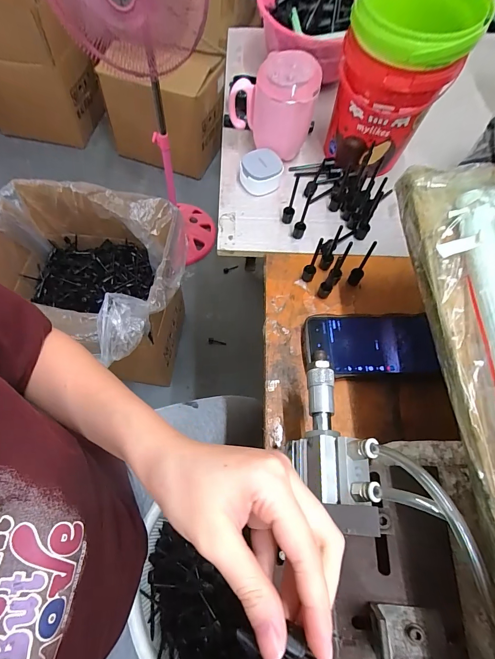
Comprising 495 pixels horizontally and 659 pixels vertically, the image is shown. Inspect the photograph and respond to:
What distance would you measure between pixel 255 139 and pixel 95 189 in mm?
498

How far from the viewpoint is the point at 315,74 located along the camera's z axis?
0.478m

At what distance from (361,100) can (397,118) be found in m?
0.048

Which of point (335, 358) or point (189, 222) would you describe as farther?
point (189, 222)

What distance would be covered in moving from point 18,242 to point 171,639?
96.4 cm

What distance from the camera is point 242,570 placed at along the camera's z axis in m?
0.134

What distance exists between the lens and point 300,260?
17.96 inches

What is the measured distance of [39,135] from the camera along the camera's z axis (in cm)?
163.0

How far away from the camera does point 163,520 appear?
447 mm

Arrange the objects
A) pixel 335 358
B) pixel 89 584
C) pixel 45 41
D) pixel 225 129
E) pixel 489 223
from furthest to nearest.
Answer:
pixel 45 41 → pixel 225 129 → pixel 335 358 → pixel 489 223 → pixel 89 584

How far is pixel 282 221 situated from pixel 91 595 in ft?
1.552

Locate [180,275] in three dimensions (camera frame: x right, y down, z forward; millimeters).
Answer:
(-171, -117, 824)

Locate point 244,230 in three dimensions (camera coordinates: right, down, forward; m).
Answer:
(-0.011, -0.123, 0.486)

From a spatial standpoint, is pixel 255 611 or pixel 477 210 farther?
pixel 477 210

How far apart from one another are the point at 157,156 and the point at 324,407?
1521 mm

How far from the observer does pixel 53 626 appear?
0.150 meters

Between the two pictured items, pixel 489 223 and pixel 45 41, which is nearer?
pixel 489 223

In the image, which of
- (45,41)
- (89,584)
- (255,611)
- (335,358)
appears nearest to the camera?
(255,611)

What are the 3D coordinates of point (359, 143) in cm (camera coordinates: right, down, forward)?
(13.9, -23.0, 51.3)

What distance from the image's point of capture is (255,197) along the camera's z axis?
1.672 feet

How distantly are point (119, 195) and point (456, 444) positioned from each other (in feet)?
2.826

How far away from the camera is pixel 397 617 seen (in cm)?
22.1

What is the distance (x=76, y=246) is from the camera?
102.3cm
